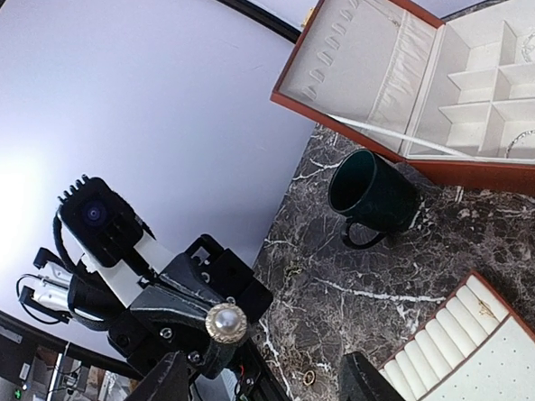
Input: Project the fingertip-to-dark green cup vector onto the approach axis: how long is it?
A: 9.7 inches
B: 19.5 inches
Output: A: 9.7 inches
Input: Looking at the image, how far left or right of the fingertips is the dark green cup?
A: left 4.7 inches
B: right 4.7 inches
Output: B: right 4.7 inches
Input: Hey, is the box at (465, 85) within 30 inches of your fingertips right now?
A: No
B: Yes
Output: B: Yes
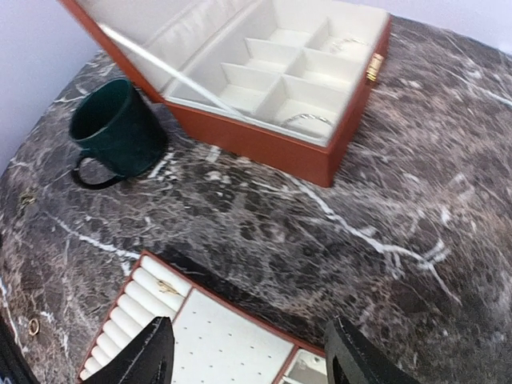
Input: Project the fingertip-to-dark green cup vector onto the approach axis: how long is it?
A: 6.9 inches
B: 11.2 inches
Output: A: 6.9 inches
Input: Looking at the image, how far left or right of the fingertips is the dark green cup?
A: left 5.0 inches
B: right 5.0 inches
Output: A: left 5.0 inches
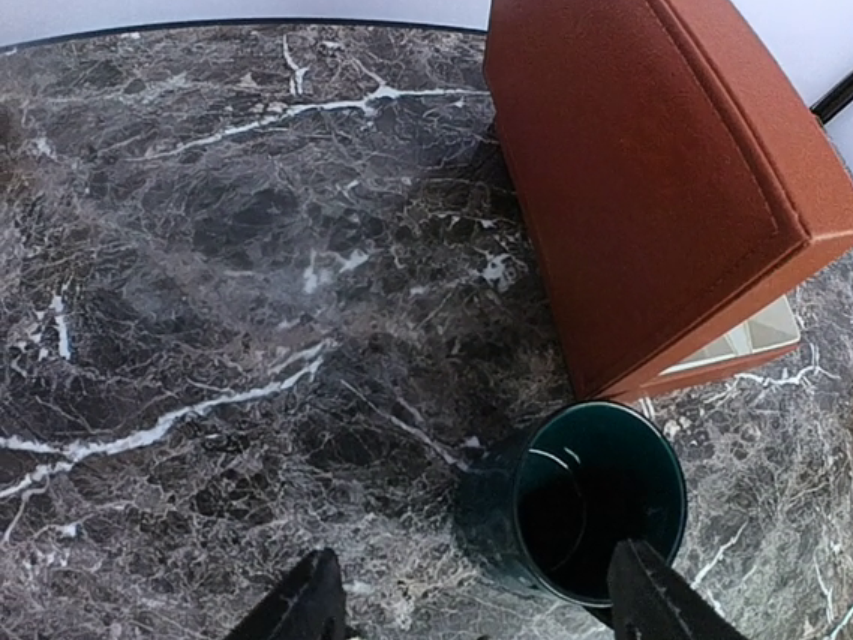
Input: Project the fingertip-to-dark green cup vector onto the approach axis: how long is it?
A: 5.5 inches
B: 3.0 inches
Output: A: 5.5 inches
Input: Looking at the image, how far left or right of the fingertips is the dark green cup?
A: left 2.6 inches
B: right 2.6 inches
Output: B: right 2.6 inches
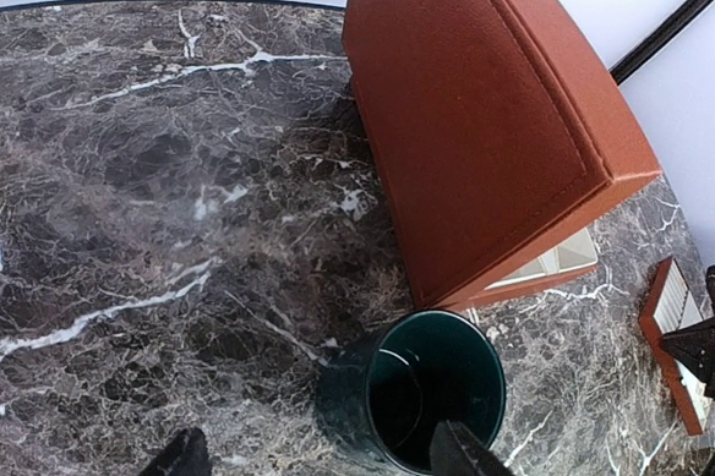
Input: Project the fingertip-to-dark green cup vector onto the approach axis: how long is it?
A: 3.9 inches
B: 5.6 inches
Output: B: 5.6 inches
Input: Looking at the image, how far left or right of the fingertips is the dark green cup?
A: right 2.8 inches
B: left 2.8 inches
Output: A: right 2.8 inches
